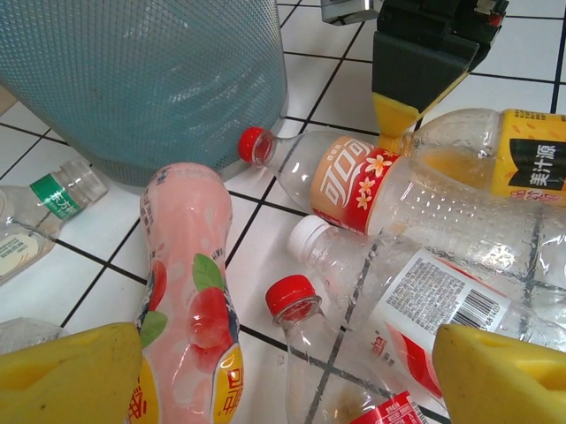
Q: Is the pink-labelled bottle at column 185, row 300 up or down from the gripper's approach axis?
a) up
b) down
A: b)
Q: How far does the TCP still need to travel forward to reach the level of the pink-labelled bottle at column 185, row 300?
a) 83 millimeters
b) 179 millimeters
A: a)
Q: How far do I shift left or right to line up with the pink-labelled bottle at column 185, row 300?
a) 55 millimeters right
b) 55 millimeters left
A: b)
